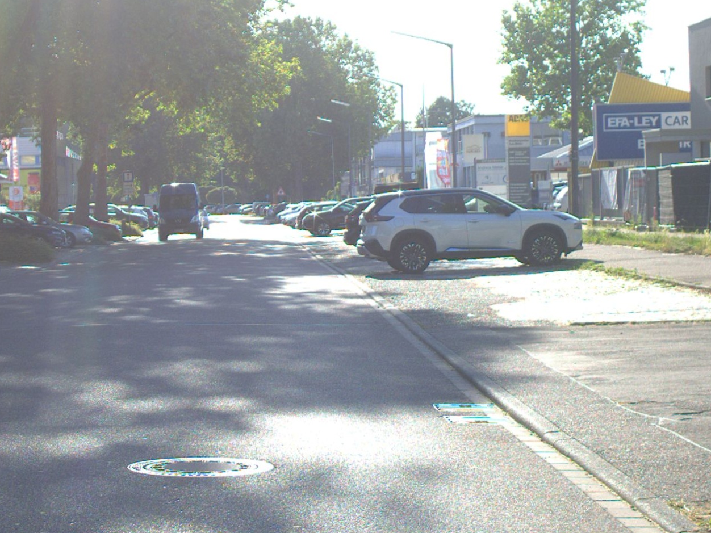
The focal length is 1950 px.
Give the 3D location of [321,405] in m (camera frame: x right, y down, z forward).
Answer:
(-0.27, 1.09, 15.44)

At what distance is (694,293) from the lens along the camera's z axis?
2741cm

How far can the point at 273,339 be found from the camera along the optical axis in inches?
863

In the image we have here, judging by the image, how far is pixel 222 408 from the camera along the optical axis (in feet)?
49.5

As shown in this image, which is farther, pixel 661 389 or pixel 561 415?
pixel 661 389

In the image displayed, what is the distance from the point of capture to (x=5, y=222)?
5658 centimetres

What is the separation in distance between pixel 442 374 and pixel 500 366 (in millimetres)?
557

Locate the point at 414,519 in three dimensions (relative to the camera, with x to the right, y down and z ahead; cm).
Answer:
(30, 127, 984)

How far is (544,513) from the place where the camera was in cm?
998

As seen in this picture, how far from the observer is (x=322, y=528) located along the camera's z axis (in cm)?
942

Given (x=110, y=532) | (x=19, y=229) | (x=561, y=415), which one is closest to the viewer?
(x=110, y=532)

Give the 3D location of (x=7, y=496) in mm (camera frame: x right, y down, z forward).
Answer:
(-1860, 1223, 10373)

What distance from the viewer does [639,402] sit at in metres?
14.9

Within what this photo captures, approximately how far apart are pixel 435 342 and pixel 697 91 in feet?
199

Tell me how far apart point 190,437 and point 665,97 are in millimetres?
68937

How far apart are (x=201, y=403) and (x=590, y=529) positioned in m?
6.27

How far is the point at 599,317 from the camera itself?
78.4 feet

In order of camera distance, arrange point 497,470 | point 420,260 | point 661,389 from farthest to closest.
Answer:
1. point 420,260
2. point 661,389
3. point 497,470

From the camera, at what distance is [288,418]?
14444 mm

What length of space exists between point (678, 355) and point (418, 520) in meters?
9.12

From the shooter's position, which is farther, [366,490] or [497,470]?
[497,470]

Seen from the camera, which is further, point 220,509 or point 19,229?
point 19,229

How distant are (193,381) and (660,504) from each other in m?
7.63
